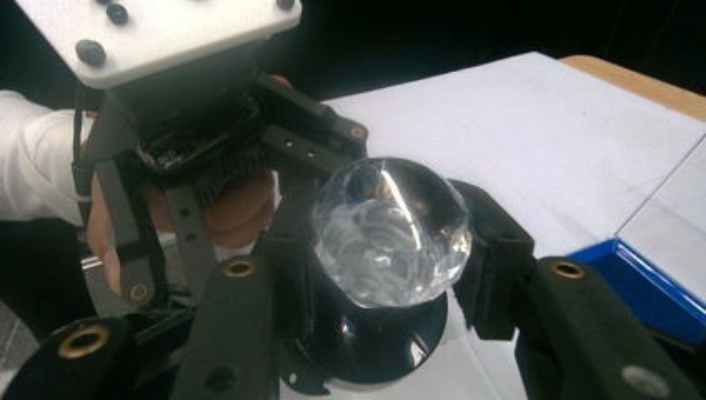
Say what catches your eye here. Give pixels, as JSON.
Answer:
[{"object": "clear faceted knob", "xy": [392, 232]}]

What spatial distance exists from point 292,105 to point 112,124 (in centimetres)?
6.9

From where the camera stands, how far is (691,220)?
26.5cm

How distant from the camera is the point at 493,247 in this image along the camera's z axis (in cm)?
7.5

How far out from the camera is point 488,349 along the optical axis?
204 mm

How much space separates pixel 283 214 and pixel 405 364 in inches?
2.01

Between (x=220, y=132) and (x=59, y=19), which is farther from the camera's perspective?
(x=220, y=132)

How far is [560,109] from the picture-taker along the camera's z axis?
0.398 m

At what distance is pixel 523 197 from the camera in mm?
296

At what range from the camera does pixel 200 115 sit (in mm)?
136

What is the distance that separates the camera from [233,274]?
2.76 inches

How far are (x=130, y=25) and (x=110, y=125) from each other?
2.47 inches

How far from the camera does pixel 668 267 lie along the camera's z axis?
0.236 m

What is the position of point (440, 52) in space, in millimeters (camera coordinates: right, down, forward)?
(289, -483, 1185)

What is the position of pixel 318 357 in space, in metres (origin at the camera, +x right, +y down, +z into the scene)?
(-0.009, 0.041, 0.095)

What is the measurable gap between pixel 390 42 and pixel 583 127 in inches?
31.88

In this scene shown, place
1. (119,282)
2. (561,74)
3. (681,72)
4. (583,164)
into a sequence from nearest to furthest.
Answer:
(119,282), (583,164), (561,74), (681,72)

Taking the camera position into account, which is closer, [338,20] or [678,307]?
[678,307]
